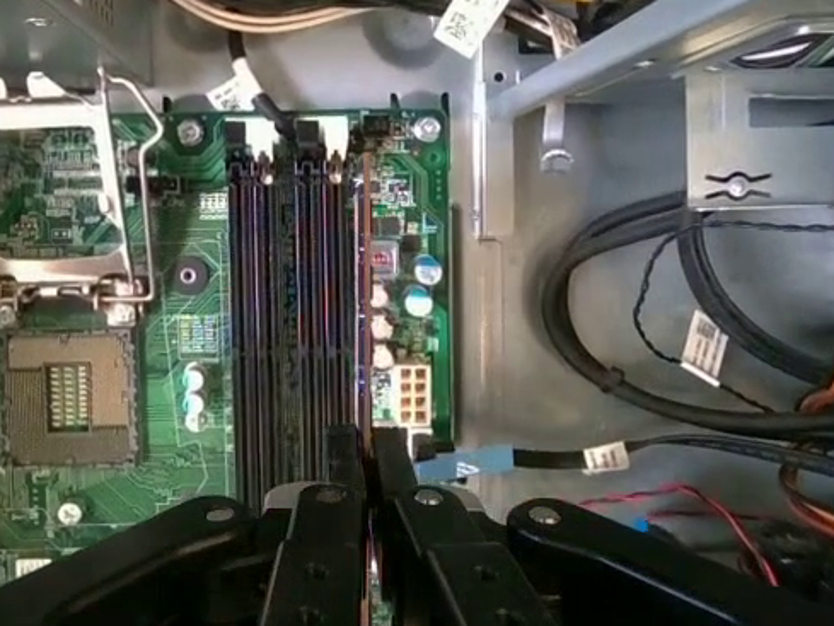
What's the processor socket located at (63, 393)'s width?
3.9 cm
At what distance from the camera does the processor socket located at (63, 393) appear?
20.7 cm
